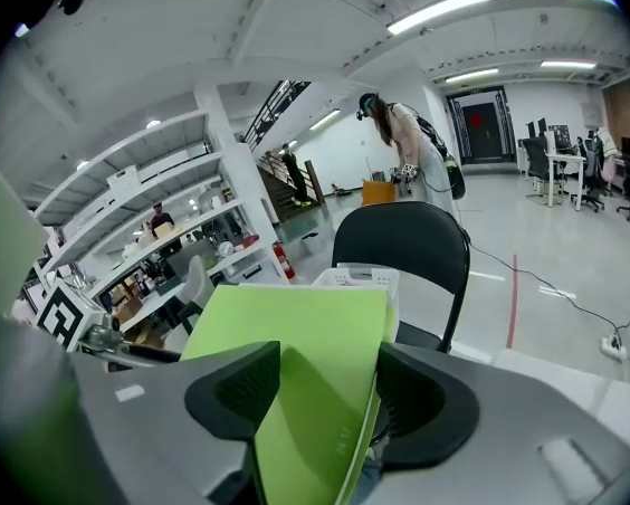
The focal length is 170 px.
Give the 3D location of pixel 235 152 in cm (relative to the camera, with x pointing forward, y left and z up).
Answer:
(155.1, 83.6, 103.7)

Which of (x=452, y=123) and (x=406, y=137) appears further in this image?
(x=452, y=123)

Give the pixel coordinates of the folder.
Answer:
[306, 372]

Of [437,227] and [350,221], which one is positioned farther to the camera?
[350,221]

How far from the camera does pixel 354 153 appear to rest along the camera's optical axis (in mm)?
4313

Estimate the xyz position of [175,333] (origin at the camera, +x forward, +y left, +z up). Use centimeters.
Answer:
(92.5, 97.4, -54.4)

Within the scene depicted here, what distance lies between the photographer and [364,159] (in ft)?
13.662

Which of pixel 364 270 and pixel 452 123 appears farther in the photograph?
pixel 452 123

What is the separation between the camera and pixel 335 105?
375.9cm

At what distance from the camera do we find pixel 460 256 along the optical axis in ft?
0.926

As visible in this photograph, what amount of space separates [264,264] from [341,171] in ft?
14.819

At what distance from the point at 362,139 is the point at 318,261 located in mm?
3796

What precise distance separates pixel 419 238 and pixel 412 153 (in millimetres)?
1133

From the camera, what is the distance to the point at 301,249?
2.429 metres

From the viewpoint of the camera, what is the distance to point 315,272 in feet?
6.185

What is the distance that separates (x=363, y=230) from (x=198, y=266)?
1.004m

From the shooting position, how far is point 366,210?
0.499 metres

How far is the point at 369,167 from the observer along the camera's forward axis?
4192mm
